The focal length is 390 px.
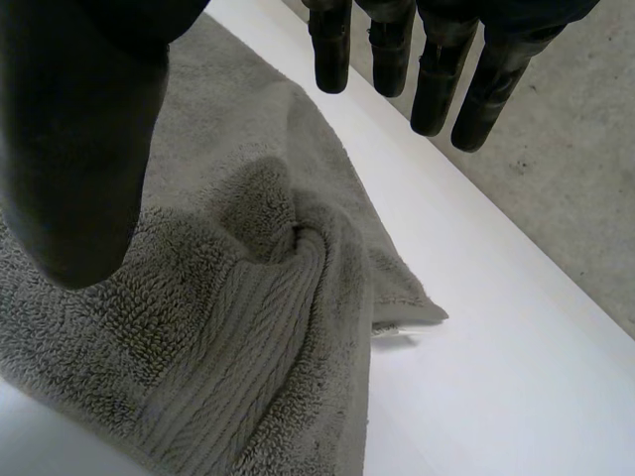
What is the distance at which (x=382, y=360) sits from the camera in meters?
0.246

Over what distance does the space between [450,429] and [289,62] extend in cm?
50.3

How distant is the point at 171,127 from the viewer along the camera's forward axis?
10.92 inches

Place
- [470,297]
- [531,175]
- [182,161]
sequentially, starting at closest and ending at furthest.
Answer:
[182,161]
[470,297]
[531,175]

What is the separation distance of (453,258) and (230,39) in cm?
32.4

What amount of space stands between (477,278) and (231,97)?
30.5cm

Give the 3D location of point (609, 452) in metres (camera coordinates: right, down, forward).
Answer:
(0.247, 0.182, 0.324)

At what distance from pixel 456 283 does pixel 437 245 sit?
50mm

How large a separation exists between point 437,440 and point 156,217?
19.9cm

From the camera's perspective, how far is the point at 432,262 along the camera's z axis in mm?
378

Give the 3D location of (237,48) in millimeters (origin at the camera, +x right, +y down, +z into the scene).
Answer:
(-78, -192, 398)

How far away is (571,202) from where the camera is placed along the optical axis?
608mm

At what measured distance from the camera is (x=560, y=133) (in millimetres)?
599

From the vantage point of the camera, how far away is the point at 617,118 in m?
0.555

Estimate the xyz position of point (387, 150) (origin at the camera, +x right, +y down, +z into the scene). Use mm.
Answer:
(101, -116, 536)

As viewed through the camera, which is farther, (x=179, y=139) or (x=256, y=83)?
(x=256, y=83)

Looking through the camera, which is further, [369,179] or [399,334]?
[369,179]

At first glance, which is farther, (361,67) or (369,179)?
(361,67)

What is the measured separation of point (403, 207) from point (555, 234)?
35.7 cm

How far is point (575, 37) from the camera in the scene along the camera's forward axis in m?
0.564

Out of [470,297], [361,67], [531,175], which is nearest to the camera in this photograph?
[470,297]

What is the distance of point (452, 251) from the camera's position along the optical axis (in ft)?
1.388

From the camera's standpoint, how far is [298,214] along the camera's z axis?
6.68 inches
